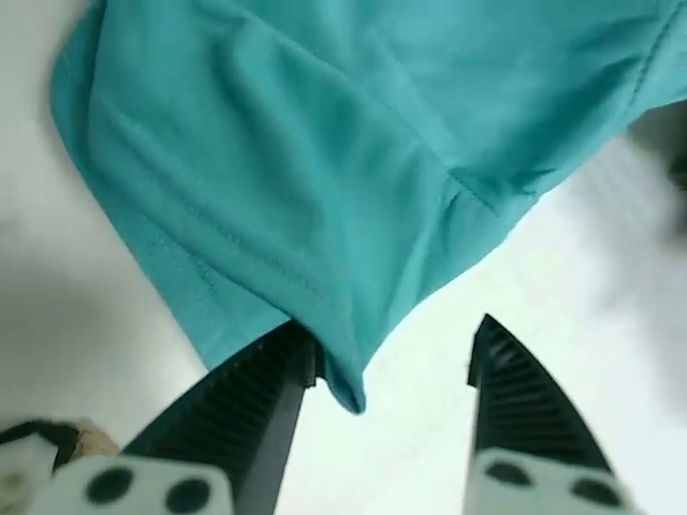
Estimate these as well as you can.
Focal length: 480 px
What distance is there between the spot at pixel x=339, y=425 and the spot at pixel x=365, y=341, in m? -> 0.038 metres
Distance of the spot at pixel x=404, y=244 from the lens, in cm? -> 17.4 centimetres
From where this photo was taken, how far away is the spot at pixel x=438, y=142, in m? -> 0.175 metres
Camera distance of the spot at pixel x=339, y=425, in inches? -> 7.4 inches
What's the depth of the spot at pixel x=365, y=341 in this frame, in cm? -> 17.7 centimetres
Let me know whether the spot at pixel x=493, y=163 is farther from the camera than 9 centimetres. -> yes
